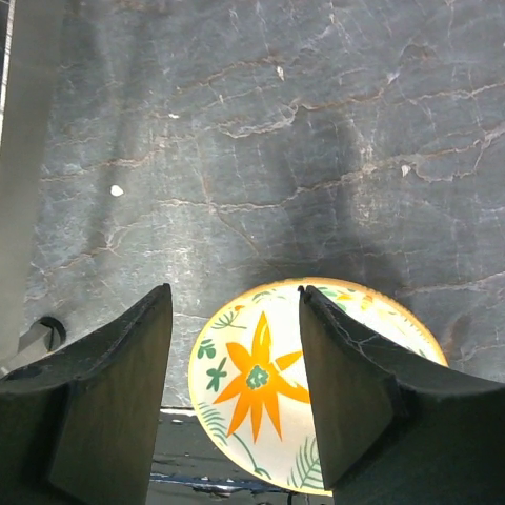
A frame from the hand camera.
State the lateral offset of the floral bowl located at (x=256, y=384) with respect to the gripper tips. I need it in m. I'd say 0.011 m right.
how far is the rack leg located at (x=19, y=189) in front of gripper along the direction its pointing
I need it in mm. That'd be 52 mm.
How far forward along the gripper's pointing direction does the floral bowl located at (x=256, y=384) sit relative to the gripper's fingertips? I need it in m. Close to 0.009 m.
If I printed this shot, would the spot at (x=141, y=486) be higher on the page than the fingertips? No.
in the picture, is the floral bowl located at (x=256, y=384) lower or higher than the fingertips The floral bowl located at (x=256, y=384) is lower in the picture.
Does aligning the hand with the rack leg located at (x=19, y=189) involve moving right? no
